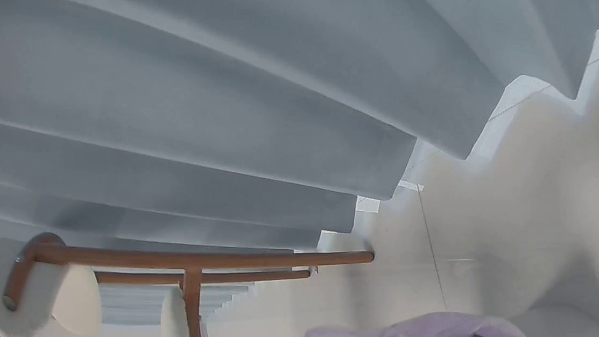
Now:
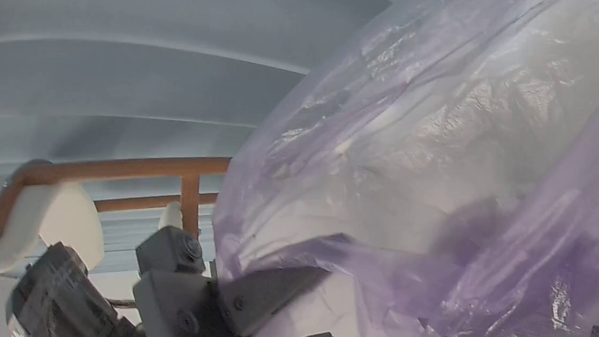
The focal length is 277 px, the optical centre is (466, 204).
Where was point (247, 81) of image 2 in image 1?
[245, 184]
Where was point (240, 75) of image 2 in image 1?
[239, 179]
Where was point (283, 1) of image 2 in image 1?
[278, 126]
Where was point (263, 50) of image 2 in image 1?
[261, 168]
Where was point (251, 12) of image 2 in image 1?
[250, 135]
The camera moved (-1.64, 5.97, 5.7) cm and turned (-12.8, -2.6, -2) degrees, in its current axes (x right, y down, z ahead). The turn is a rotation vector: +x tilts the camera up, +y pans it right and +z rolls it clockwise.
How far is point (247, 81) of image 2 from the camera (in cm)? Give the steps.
Match in image 1: (245, 184)
Lens distortion: too large to triangulate
Estimated depth ~ 36.0 cm
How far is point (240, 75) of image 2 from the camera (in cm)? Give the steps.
Match in image 1: (239, 179)
Lens distortion: too large to triangulate
Estimated depth ~ 34.7 cm
